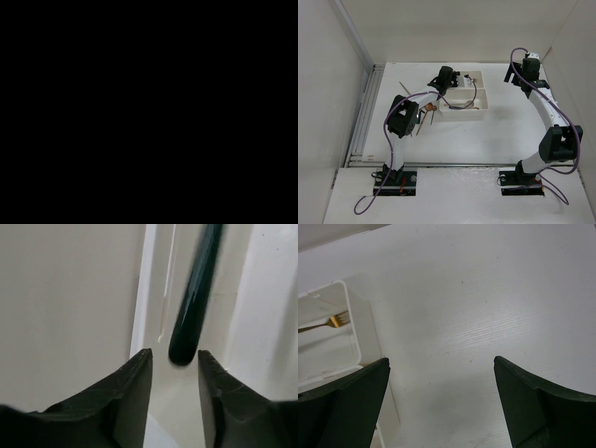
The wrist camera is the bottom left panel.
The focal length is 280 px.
**I need to line up with the blurred dark green-handled utensil @ (196, 293). How far sideways?**
1.2 centimeters to the right.

**Given the gripper's current pointing direction, how far ahead of the fingertips is the blurred dark green-handled utensil @ (196, 293)?**
About 1.7 centimeters.

